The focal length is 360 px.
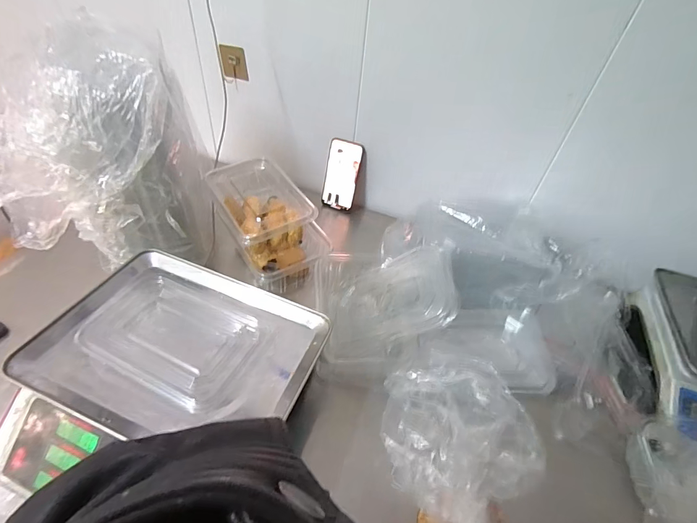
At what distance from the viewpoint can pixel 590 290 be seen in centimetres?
60.7

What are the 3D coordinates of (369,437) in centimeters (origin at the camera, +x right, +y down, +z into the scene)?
(3.1, 25.4, 51.9)

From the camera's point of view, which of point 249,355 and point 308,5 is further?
point 308,5

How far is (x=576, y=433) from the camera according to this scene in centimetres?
54.9

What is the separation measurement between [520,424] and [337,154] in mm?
638

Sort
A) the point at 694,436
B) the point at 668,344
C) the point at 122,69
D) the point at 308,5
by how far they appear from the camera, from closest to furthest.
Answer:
the point at 122,69, the point at 694,436, the point at 668,344, the point at 308,5

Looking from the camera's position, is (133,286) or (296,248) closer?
(133,286)

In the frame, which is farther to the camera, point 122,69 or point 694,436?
point 694,436

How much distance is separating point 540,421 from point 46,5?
1388mm

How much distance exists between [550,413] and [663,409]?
0.163 m

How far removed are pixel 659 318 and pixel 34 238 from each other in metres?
1.064

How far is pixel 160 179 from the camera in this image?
0.534 m

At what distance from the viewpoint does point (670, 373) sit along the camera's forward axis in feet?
1.851

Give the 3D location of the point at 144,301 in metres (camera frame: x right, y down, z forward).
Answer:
(-0.287, 0.056, 0.507)

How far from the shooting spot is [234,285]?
55.8 cm

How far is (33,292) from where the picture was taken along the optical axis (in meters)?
0.646

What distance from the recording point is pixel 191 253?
665 millimetres

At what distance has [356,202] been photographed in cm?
87.9

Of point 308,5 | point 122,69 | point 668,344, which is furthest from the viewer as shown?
point 308,5

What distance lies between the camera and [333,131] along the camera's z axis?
0.812 meters

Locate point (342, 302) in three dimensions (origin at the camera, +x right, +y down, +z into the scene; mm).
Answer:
(-10, 72, 628)

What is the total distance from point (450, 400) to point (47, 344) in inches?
20.28

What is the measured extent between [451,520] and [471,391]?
0.484 ft
